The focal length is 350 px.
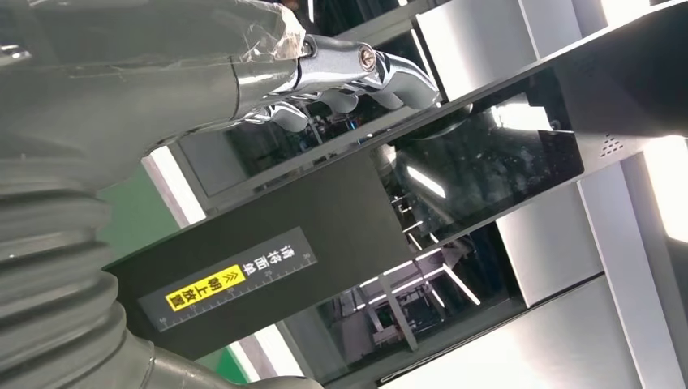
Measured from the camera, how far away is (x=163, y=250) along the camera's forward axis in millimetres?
383

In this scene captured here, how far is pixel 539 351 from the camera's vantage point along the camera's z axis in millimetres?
2814

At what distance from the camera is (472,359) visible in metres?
2.821
